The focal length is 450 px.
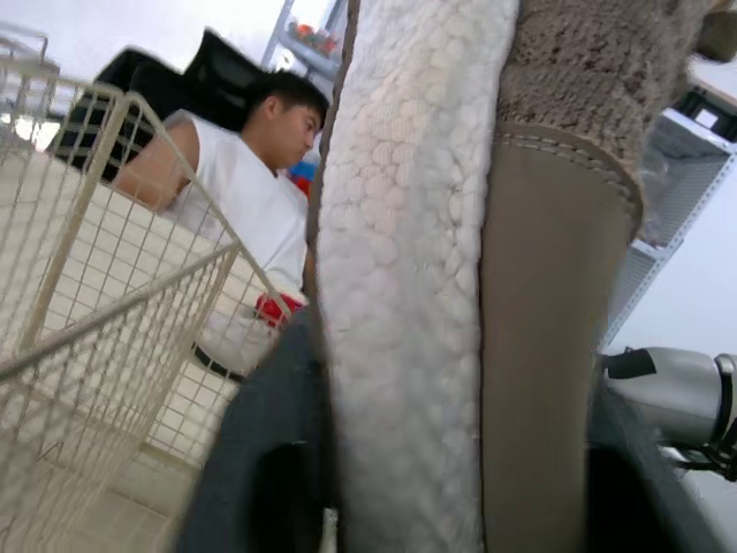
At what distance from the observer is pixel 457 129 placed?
0.208 ft

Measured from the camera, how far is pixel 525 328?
6.0cm

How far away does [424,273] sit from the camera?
0.198 ft

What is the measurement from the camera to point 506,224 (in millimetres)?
62

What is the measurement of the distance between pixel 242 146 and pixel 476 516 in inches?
42.87

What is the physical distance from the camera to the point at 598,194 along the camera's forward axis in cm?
6.1

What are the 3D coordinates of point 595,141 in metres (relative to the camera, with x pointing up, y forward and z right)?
(0.019, 0.062, 0.031)

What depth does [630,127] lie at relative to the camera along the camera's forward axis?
0.213 ft

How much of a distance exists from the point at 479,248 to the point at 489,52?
0.03 metres

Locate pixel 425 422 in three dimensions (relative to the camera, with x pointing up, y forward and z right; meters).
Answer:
(-0.019, 0.059, 0.007)

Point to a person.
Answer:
[248, 173]

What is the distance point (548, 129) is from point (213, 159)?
1023 millimetres

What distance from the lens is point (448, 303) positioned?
0.06 metres

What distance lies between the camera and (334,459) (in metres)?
0.06

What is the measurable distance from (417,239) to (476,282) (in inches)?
0.39
